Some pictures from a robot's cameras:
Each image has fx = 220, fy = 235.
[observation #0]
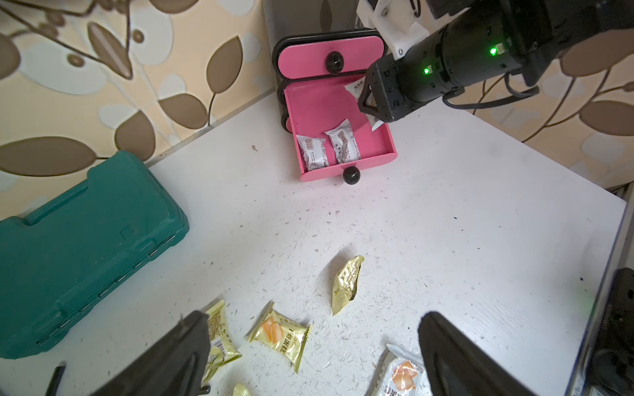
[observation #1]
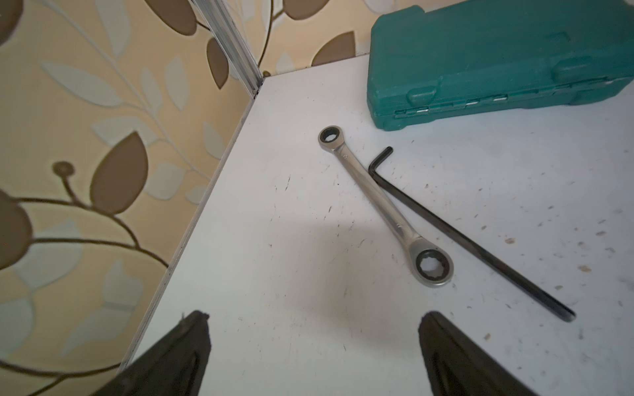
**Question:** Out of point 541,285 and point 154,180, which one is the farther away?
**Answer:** point 154,180

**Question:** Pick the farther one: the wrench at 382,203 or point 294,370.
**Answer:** the wrench at 382,203

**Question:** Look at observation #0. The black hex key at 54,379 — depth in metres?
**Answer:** 0.279m

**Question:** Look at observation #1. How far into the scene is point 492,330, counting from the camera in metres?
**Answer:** 0.165m

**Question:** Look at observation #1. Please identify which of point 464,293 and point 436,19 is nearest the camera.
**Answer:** point 464,293

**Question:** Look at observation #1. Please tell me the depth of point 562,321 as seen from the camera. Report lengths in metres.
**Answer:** 0.155m

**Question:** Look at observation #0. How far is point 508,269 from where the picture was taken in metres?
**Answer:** 0.361m

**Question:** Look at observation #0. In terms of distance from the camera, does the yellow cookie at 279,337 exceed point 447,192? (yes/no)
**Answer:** no

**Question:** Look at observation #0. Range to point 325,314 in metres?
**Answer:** 0.325m

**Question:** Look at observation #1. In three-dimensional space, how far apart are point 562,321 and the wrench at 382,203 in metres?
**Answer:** 0.151m

